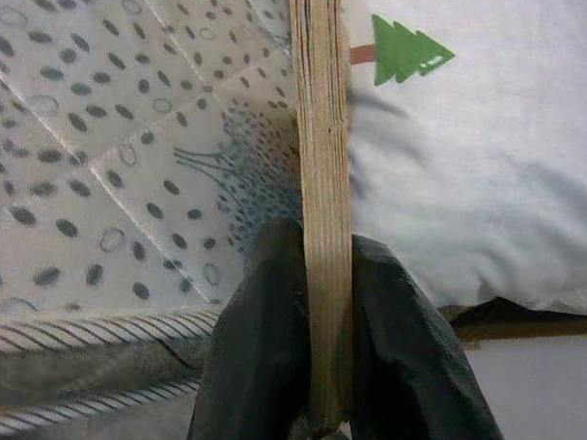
the surface at (139, 198) depth value ... 17.2 centimetres.
sensor-to-surface at (119, 233) distance ... 16.2 centimetres.
estimated 3D distance, the surface at (45, 283) to the surface at (226, 178) ... 9.7 centimetres.
distance from camera to the surface at (45, 283) ... 13.9 centimetres.
closer to viewer the surface at (226, 178) vs the surface at (55, 325) ... The surface at (55, 325).
